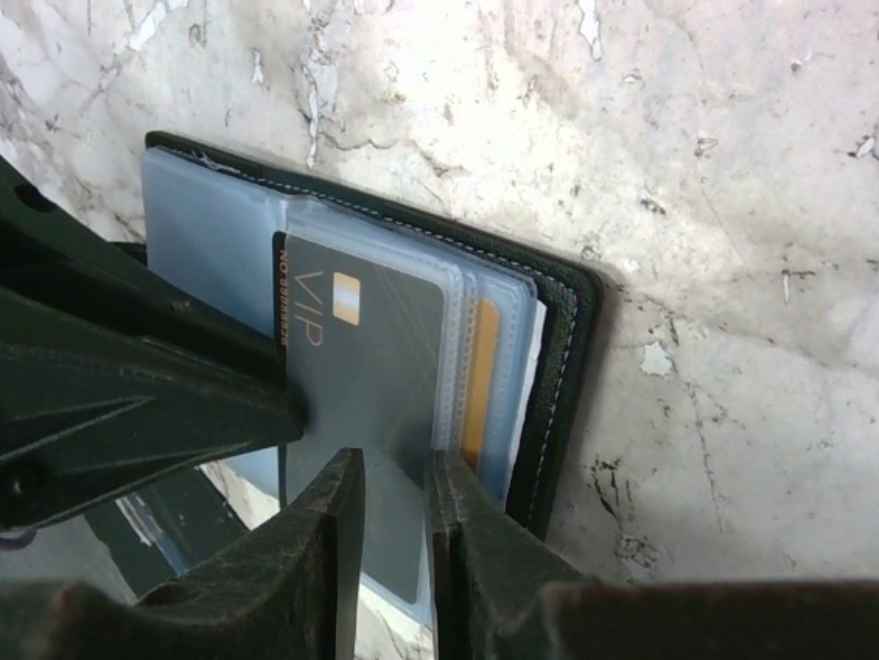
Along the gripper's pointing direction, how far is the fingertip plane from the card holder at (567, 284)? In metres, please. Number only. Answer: 0.011
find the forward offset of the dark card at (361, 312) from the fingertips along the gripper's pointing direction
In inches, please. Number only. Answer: 1.1
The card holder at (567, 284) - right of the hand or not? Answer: yes
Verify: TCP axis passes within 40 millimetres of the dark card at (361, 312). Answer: yes
